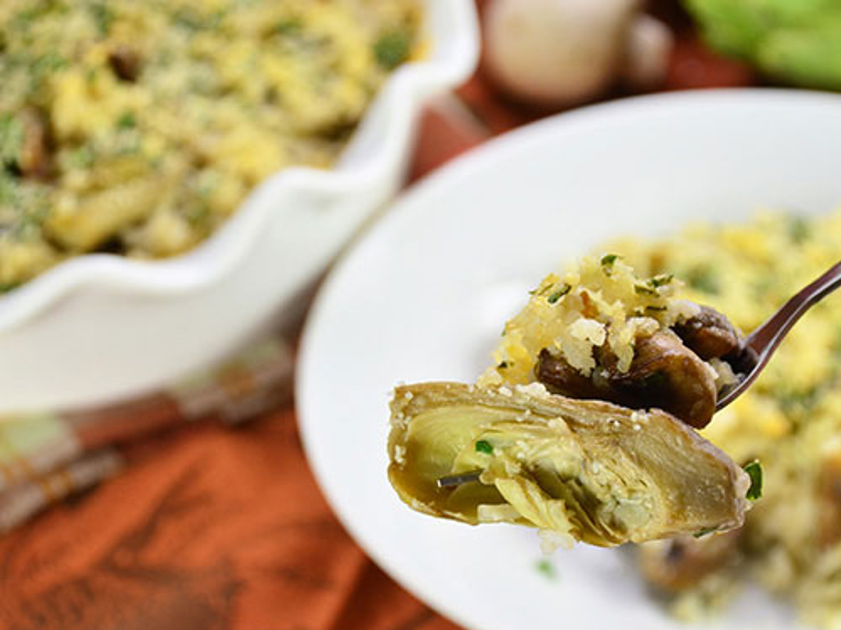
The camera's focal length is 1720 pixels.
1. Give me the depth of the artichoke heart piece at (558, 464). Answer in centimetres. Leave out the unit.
20.6
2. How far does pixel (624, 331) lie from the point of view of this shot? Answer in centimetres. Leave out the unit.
21.1
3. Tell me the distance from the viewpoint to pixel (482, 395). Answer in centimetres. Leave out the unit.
20.6
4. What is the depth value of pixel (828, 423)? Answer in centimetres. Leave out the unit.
30.1
